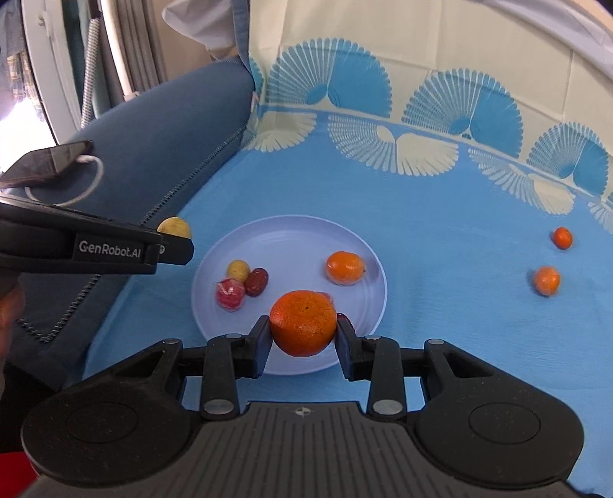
depth at point (x=441, y=353) (centimetres): 8.3
d(point (x=119, y=55), point (x=97, y=103)) (centimetres): 15.5
depth to point (x=409, y=295) (centimetres): 29.9
